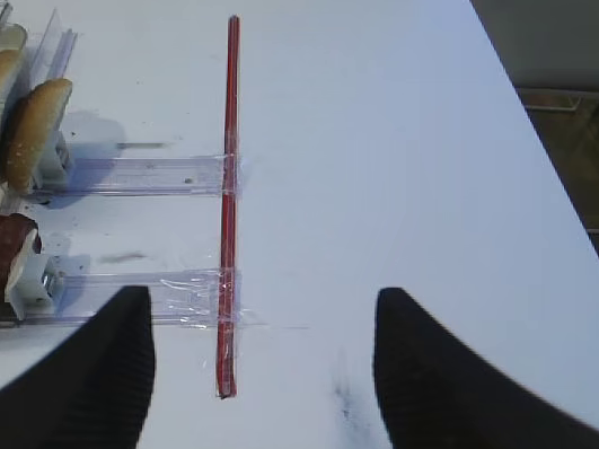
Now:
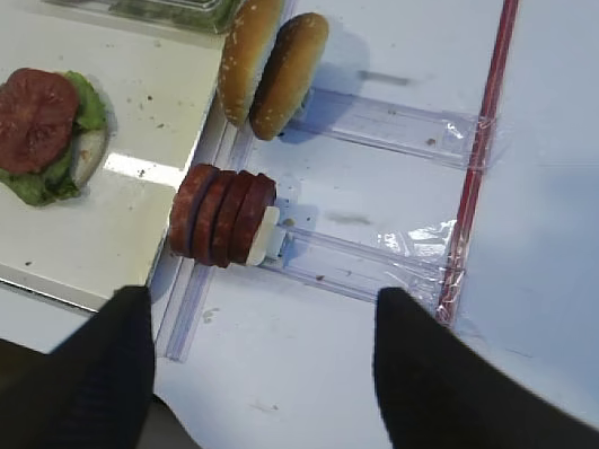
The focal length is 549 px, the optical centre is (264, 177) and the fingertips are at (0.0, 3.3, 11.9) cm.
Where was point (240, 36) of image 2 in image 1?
out of view
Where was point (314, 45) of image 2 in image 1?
[57, 89]
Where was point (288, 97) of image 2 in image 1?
[36, 129]
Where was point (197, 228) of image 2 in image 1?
out of view
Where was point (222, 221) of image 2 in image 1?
out of view
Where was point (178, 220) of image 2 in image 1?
out of view
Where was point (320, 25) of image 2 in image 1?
[64, 81]
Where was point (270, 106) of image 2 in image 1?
[19, 141]
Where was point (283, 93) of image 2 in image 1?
[31, 125]
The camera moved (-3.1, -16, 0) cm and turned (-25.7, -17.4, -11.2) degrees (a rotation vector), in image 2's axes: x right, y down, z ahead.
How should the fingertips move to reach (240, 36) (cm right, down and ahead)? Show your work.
In image 1: out of view, so can't triangulate
Estimated depth ≈ 32.1 cm
Right of the camera = (x - centre x) × depth / focal length = (240 - 264) × 32.1 / 549 = -1.4 cm
Down from the camera = (y - centre y) × depth / focal length = (36 - 177) × 32.1 / 549 = -8.2 cm
From the fingertips = (right, down, depth) - fingertips = (-1.4, -8.2, 32.1) - (0.0, 3.3, 11.9) = (-1.4, -11.5, 20.2) cm
If I closed now, would that point be between the fingertips? no
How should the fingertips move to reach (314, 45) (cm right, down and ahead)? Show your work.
In image 1: (57, 89)
Lens distortion: small
With the camera's turn undone = (57, 89) rotated by (25.7, 17.4, 11.2) degrees = (261, -218)
Disparity in y = -218 - 45 = -263 px
Pixels from centre = -218 - 177 = -395 px
Depth = (focal length × move down - pixels from centre × move ahead) / disparity = (549 × (-16) - (-395) × 0) / (-263) = (-8784 - 0) / (-263) = -8784 / (-263) = 33.4 cm
Right of the camera = (x - centre x) × depth / focal length = (314 - 264) × 33.4 / 549 = 3.0 cm
Down from the camera = (y - centre y) × depth / focal length = (45 - 177) × 33.4 / 549 = -8.0 cm
From the fingertips = (right, down, depth) - fingertips = (3.0, -8.0, 33.4) - (0.0, 3.3, 11.9) = (3.0, -11.3, 21.5) cm
If I closed now, would that point be between the fingertips? no
